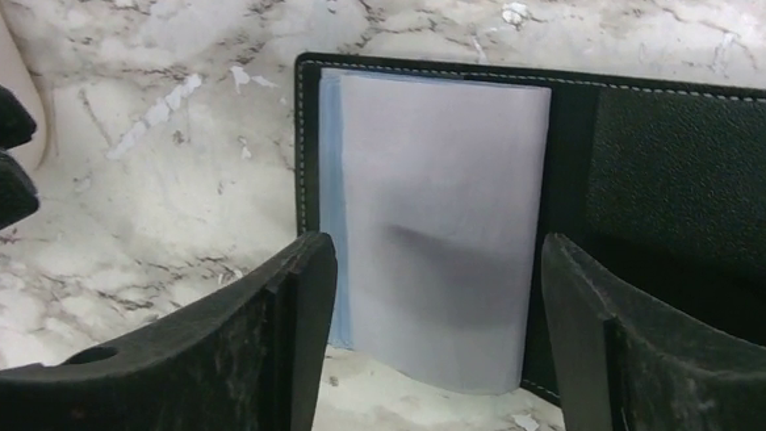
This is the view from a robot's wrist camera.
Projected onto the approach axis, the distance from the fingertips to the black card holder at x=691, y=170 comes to 0.4 in.
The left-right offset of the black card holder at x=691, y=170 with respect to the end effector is 2.5 in right.
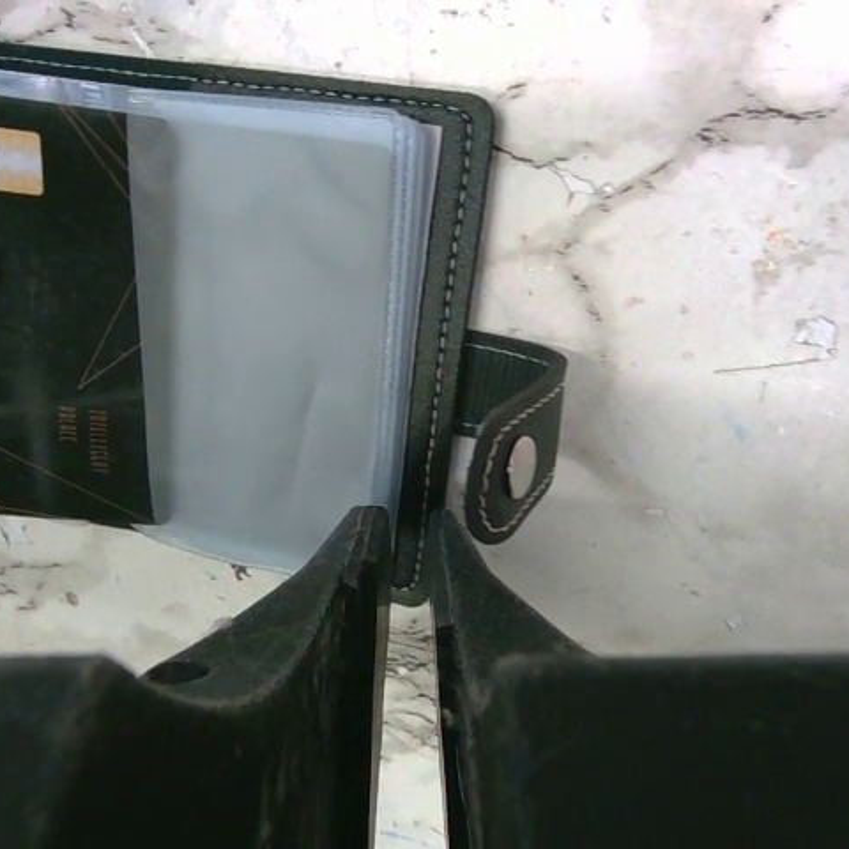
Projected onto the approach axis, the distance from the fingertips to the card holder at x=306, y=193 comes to 1.5 in.
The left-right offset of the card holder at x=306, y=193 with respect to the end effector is 0.7 in left.
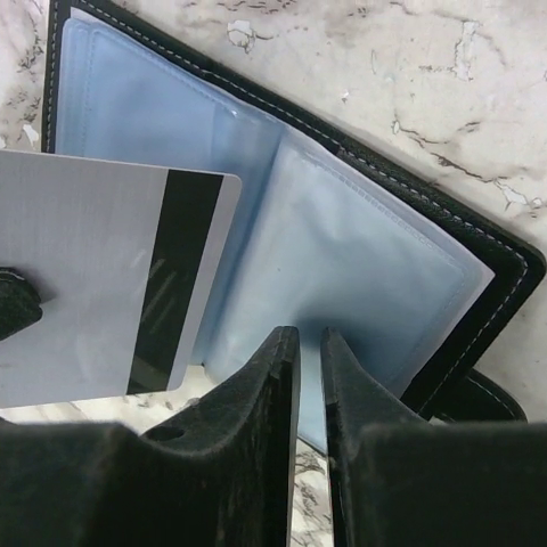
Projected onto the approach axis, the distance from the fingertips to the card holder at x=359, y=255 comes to 0.4 in.
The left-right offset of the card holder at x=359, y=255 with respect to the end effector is 0.6 in right.
